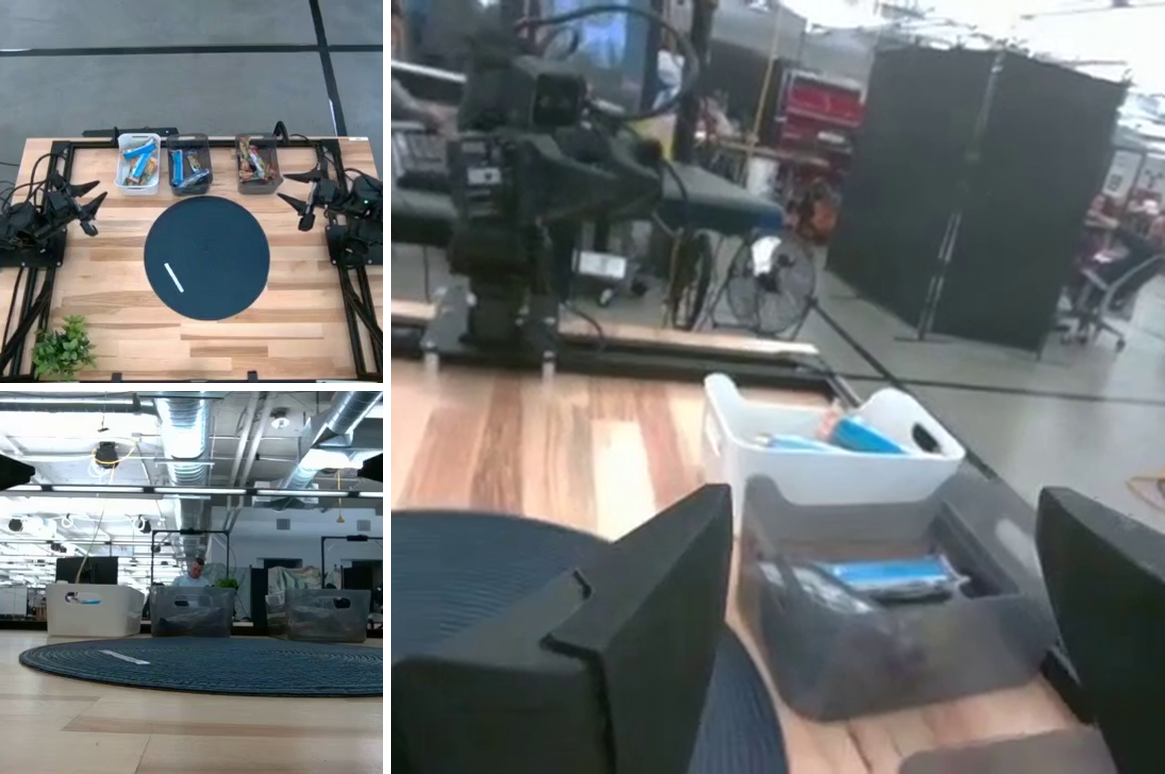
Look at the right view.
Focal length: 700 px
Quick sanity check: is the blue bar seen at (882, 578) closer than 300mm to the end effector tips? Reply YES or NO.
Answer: NO
